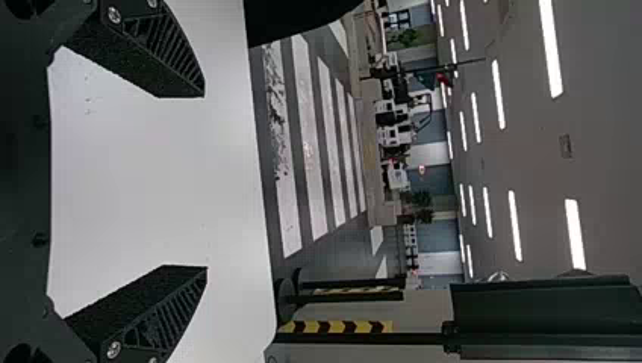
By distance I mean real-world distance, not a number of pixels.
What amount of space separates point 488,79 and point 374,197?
11.015 feet

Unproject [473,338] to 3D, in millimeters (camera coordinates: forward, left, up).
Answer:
(1370, -617, -665)

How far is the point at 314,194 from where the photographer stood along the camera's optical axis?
11.462 ft

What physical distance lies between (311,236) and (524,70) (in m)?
3.890

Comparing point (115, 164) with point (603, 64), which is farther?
point (603, 64)

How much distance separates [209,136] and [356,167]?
5.533 meters

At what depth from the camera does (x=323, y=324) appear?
2.390m

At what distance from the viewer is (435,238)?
1100.5 cm

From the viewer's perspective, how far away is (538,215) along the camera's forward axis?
15.522ft

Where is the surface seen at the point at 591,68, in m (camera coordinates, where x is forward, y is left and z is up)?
(2.971, -2.416, 1.017)

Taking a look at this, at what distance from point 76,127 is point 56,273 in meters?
0.146

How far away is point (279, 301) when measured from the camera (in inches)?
92.95

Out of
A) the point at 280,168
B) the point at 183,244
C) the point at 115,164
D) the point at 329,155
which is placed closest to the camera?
the point at 115,164

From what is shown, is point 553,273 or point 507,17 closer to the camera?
point 553,273

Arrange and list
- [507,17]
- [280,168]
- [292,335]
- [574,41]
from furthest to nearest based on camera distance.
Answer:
[507,17]
[574,41]
[280,168]
[292,335]

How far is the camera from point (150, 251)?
0.412 metres

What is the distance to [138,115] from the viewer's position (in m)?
0.417

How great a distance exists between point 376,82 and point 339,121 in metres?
2.157

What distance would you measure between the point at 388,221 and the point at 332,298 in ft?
15.204

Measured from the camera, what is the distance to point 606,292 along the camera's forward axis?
1347 mm

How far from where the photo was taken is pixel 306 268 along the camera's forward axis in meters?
3.053

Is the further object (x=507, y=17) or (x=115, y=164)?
(x=507, y=17)

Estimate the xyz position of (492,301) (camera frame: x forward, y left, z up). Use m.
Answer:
(1.457, -0.743, -0.544)
